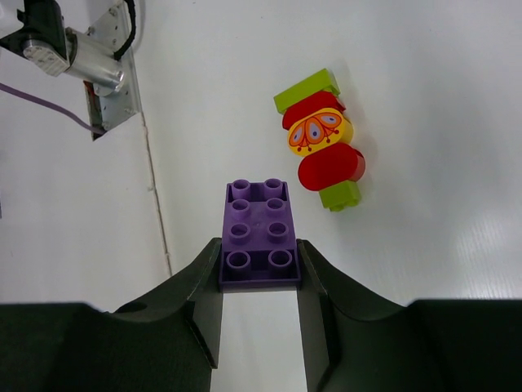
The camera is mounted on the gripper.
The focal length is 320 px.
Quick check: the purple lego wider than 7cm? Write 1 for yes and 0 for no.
0

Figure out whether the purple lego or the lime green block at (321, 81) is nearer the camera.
the purple lego

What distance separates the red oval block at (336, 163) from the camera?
about 31.2cm

